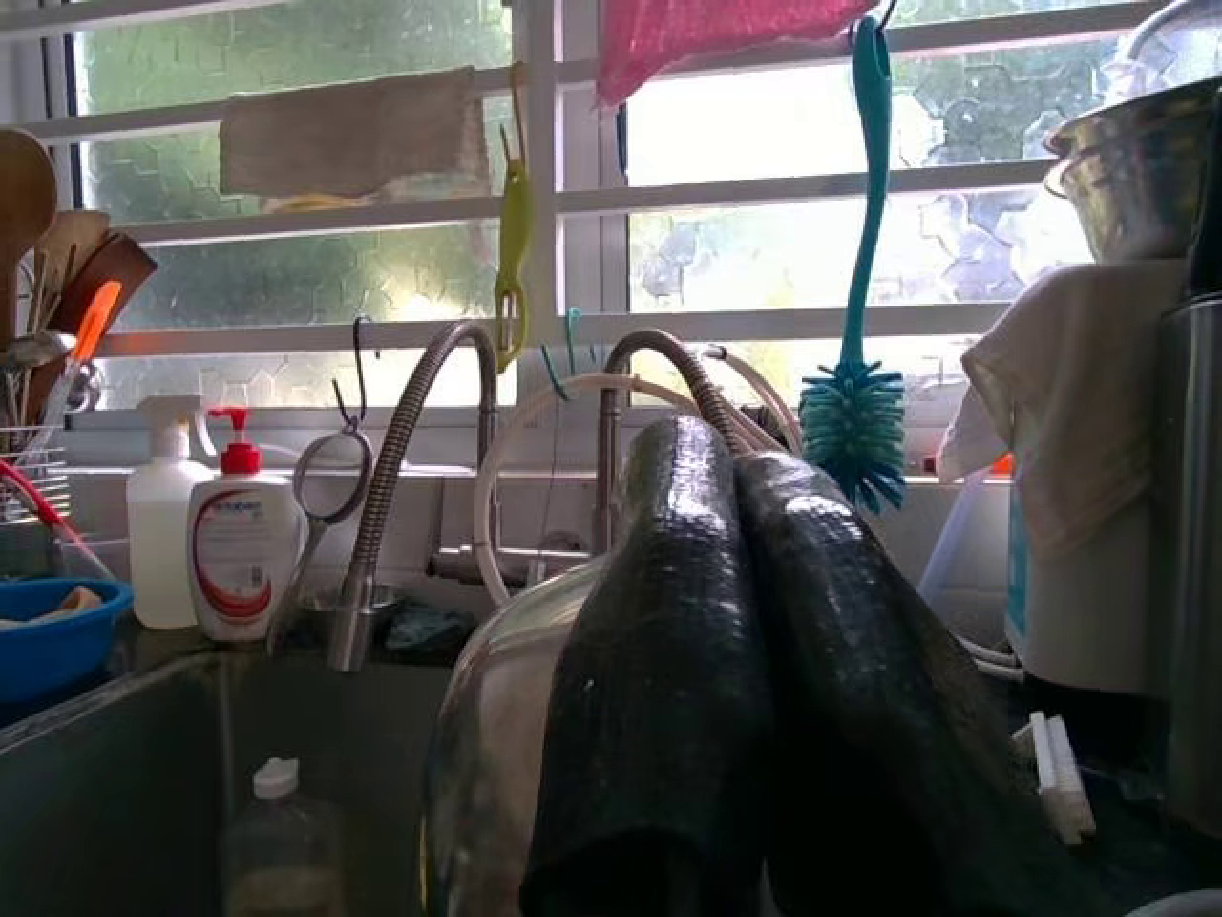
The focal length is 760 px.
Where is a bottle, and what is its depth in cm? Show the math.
Location: (249, 524)
Opposite edges: (245, 409), (245, 640)
Span in the image = 640 - 409 = 231 px
Physical span ≈ 18.7 cm
Depth = focal length × physical span / span in the image = 760 × 18.7 / 231 = 61.5 cm
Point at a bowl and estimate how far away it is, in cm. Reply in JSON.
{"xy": [44, 658], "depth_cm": 48.7}
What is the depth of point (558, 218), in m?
0.621
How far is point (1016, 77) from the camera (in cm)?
60.0
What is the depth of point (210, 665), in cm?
60.0
